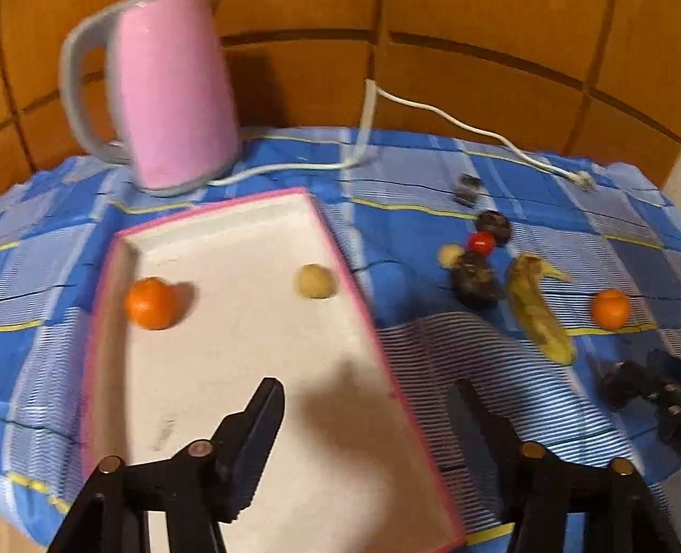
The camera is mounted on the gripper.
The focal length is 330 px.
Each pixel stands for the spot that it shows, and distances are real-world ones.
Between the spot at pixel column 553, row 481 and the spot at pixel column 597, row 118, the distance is 684 mm.
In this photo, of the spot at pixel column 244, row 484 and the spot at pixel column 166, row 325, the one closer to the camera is the spot at pixel column 244, row 484.
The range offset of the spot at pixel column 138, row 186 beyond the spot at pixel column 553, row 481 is 296 mm.
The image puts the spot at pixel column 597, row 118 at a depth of 434 mm.
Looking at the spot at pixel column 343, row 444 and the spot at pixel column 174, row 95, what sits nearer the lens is the spot at pixel column 343, row 444.
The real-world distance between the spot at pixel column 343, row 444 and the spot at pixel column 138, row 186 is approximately 379 mm.
